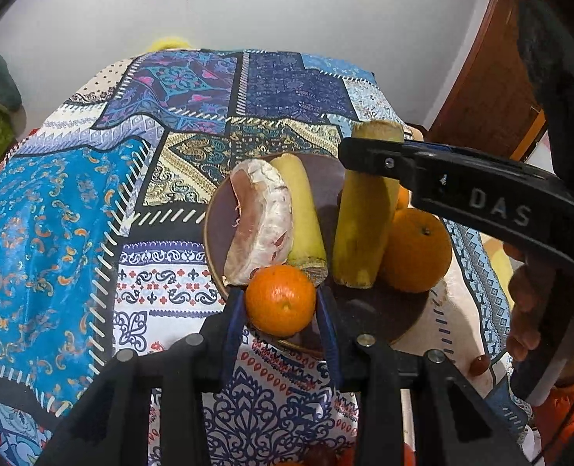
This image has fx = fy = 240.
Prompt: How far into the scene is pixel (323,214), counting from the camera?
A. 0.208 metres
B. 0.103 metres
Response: A

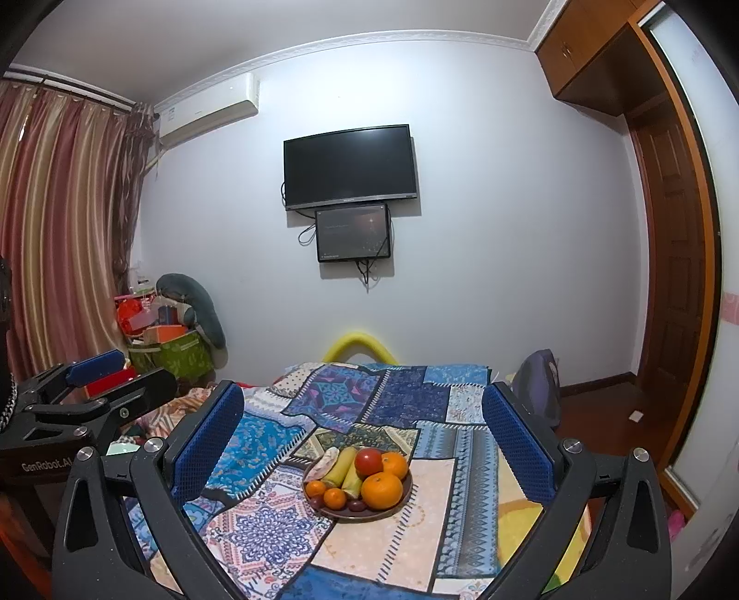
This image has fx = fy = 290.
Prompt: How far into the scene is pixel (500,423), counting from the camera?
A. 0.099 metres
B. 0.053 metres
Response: A

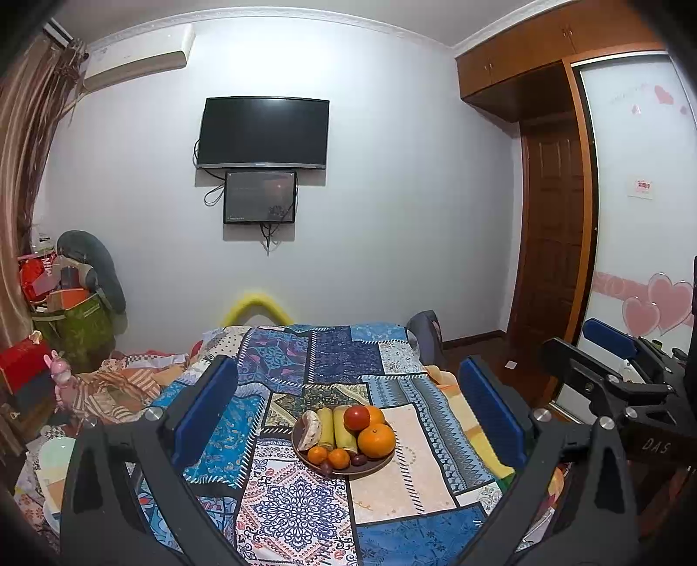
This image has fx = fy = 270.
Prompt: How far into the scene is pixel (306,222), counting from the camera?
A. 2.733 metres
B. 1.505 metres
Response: B

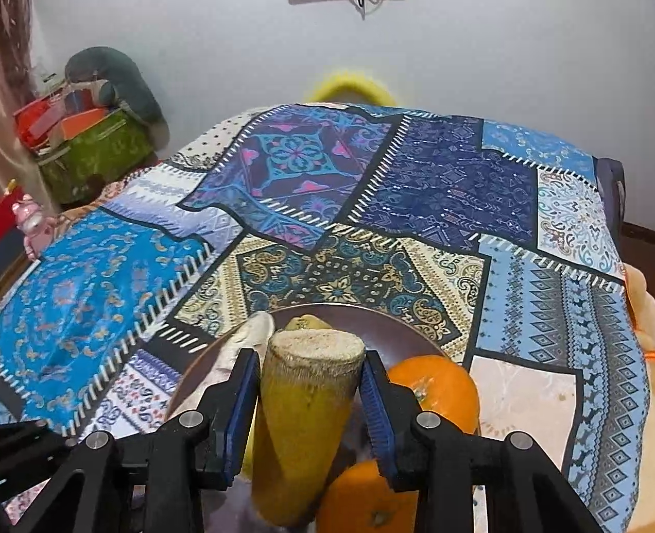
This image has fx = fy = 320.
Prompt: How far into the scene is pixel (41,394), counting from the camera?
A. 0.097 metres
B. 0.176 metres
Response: B

